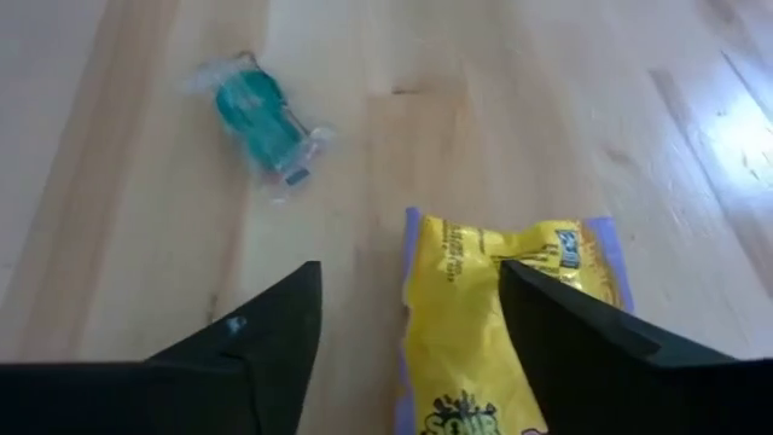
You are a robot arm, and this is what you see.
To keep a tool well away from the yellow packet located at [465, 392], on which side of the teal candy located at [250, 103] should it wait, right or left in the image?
Left.
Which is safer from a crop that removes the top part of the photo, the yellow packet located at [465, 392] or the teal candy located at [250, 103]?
The yellow packet.
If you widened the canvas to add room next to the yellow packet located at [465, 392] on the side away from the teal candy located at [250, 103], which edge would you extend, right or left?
Right.
